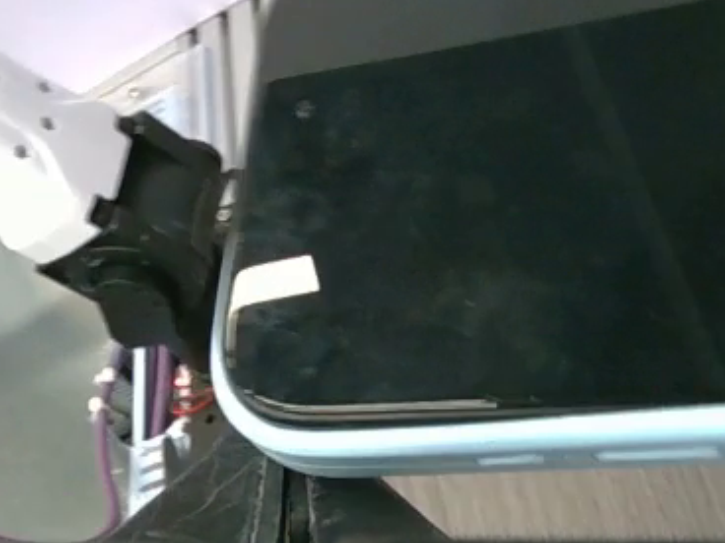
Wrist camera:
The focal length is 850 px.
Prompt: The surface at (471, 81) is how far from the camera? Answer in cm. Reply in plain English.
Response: The surface at (471, 81) sits about 10.7 cm away.

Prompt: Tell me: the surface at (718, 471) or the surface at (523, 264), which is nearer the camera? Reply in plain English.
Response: Looks like the surface at (523, 264).

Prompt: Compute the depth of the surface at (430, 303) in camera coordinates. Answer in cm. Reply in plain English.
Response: 9.4 cm, roughly.

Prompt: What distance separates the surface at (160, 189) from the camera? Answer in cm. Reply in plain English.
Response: Estimated at 38.3 cm.

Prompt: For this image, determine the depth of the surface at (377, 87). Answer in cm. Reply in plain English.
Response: Depth: 11.1 cm.

